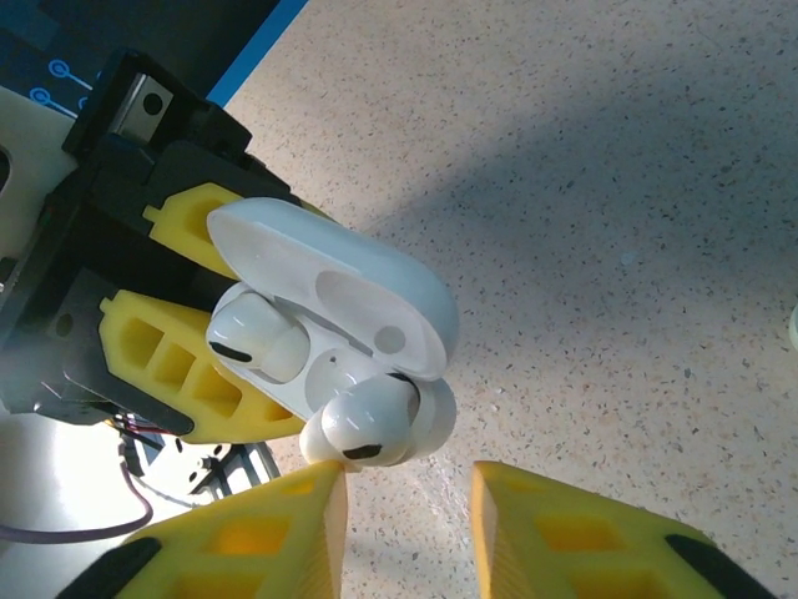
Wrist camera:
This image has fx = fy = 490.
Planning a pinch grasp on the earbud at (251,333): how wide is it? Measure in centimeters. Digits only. 1.4
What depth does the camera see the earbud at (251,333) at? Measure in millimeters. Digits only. 100
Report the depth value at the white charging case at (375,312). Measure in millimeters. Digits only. 86
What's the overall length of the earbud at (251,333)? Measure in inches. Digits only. 0.8
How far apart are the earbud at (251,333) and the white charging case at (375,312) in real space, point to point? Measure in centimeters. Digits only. 3.0
